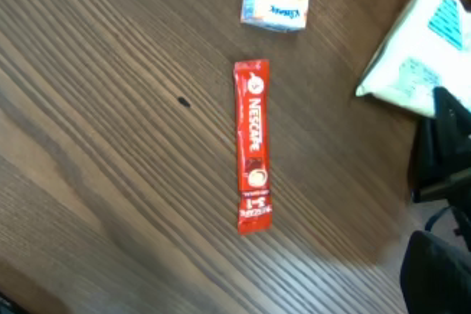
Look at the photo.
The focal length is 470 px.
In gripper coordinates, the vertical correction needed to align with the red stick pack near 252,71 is 9.3 centimeters down.
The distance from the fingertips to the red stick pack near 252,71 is 33.1 centimeters.
